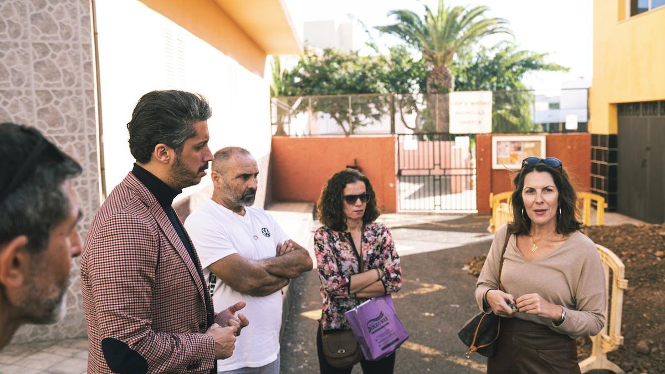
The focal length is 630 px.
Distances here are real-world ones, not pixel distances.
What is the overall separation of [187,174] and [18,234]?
1224 mm

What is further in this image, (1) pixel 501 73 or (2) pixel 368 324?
(1) pixel 501 73

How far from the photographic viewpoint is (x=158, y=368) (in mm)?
2119

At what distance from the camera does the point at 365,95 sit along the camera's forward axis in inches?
685

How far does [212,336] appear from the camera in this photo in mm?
2309

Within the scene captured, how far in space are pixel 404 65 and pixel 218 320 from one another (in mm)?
29206

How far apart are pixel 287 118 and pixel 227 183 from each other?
14.7 metres

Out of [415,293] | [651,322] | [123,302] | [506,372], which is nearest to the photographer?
[123,302]

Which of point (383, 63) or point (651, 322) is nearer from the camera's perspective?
point (651, 322)

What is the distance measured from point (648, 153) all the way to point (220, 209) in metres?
12.1

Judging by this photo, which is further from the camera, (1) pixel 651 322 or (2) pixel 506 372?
(1) pixel 651 322

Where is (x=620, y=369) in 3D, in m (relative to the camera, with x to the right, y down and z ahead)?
(2.40, 1.52, 5.23)

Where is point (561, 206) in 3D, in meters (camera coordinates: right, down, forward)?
(1.25, 0.11, 3.43)

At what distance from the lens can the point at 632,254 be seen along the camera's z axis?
311 inches

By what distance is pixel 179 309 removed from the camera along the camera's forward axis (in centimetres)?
228

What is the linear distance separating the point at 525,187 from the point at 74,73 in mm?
3608

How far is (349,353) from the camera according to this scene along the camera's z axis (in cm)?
378

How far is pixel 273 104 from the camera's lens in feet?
59.0

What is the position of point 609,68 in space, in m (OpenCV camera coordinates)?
(6.70, -2.85, 15.18)

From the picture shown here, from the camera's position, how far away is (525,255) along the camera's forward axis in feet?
11.2

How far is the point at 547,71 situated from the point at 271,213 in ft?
85.2

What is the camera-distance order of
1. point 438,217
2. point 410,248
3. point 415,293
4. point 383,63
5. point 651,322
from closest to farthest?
point 651,322
point 415,293
point 410,248
point 438,217
point 383,63

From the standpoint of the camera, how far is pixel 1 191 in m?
1.20
